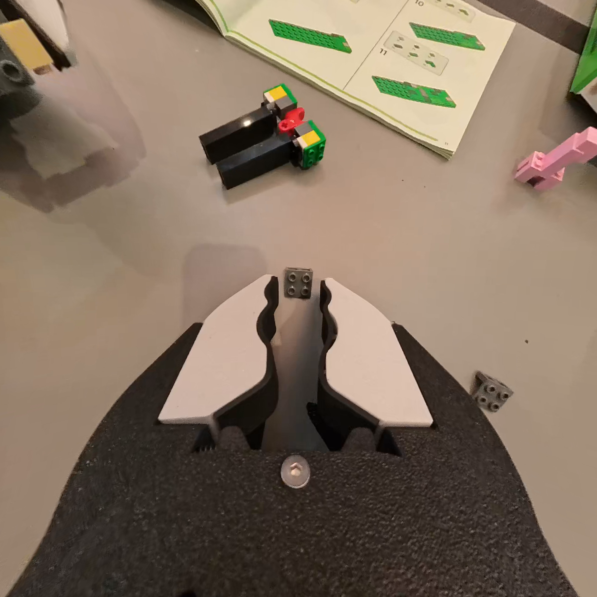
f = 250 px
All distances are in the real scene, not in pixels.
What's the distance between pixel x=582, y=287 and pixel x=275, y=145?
~9.0 in
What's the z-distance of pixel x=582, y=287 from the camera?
~6.8 in
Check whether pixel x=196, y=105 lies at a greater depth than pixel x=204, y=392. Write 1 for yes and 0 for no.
1
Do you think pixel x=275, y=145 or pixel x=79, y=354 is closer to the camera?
pixel x=79, y=354
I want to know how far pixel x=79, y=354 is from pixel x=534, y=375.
~10.3 in
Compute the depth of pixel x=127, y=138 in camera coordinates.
~6.5 in
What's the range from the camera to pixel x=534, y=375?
~6.0 in
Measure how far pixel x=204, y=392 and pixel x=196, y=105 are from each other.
~7.9 in
